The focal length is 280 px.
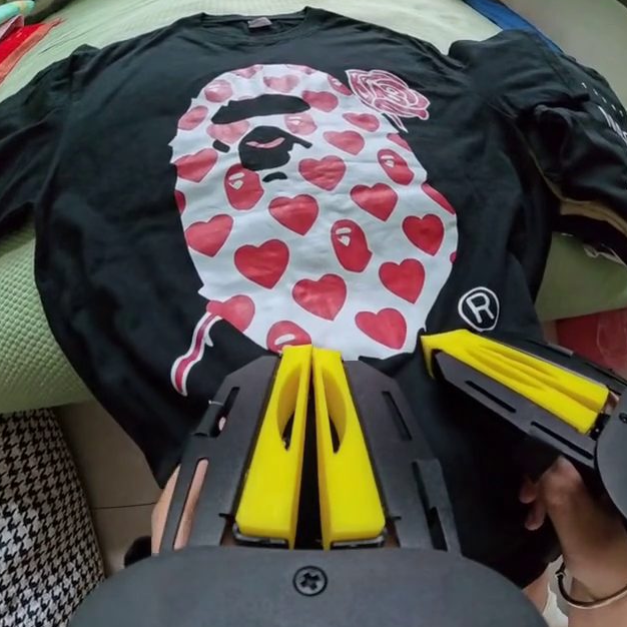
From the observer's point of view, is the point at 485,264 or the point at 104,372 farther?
the point at 485,264

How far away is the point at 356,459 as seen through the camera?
7.3 centimetres

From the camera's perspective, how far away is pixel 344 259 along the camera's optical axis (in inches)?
9.23

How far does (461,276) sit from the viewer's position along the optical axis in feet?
0.799

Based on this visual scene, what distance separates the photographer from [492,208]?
0.270 metres

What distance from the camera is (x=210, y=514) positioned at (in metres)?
0.055

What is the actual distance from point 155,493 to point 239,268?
0.663m

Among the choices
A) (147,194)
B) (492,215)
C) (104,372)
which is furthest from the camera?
(492,215)

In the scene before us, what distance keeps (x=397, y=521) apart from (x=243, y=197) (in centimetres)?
25.0

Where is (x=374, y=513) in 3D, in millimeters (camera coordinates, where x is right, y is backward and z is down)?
(15, -58, 49)

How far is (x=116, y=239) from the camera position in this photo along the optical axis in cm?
21.1

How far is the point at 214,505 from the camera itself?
0.057m

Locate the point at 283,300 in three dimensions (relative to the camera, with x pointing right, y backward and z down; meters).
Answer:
(-0.022, -0.217, -0.010)

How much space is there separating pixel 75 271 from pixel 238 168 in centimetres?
17.0

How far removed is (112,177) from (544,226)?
480 millimetres

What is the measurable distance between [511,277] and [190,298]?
0.982 ft

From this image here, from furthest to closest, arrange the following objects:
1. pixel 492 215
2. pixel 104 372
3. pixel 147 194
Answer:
pixel 492 215 > pixel 147 194 > pixel 104 372

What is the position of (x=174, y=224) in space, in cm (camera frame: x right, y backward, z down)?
(-11.7, -22.4, -8.0)

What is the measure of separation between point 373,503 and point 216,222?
23.0 centimetres

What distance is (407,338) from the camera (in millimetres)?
215

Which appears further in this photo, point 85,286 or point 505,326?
point 505,326

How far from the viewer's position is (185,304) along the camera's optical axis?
20.2 centimetres
